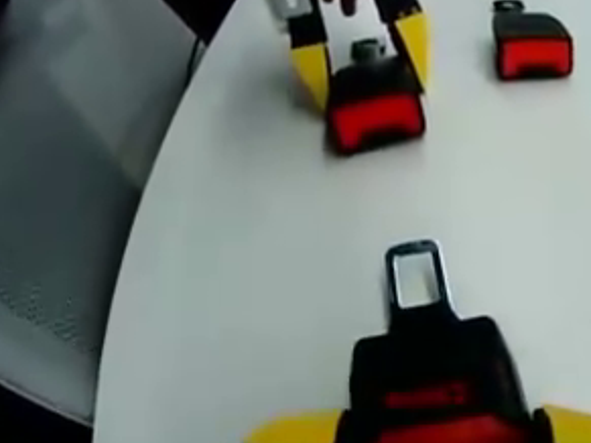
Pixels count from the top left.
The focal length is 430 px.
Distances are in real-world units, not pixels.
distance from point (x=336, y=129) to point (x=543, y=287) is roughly 13.1 cm
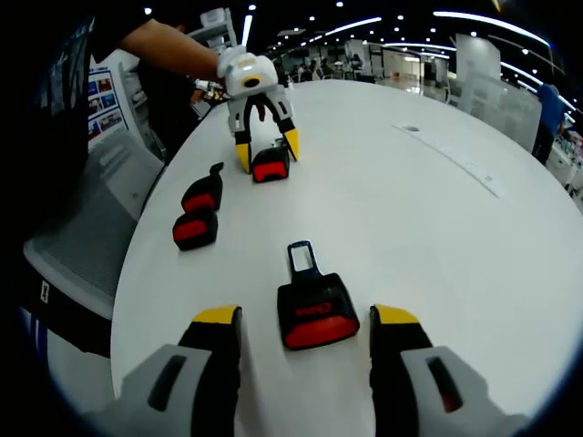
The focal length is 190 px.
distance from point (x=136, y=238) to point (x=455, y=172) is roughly 53.2 cm
